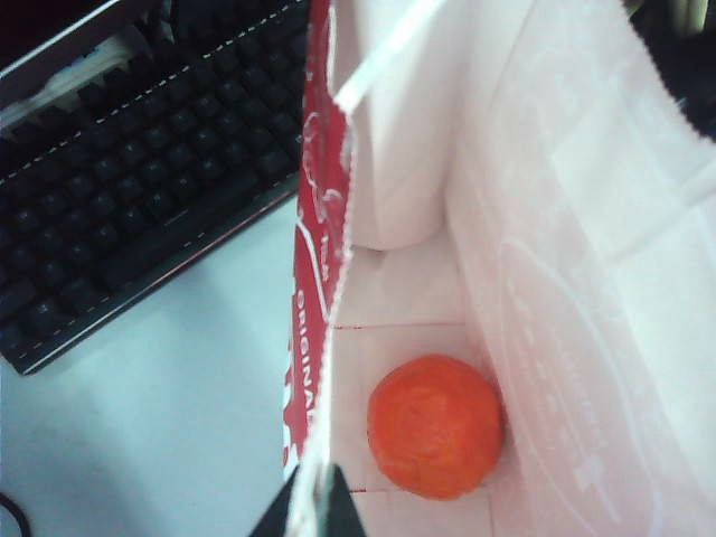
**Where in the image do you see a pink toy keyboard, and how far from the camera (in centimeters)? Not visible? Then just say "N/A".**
N/A

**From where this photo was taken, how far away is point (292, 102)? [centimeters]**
36.0 cm

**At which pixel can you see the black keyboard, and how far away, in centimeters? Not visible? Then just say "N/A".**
(135, 168), 34.2 cm

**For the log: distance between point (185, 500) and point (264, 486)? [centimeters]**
4.9 cm

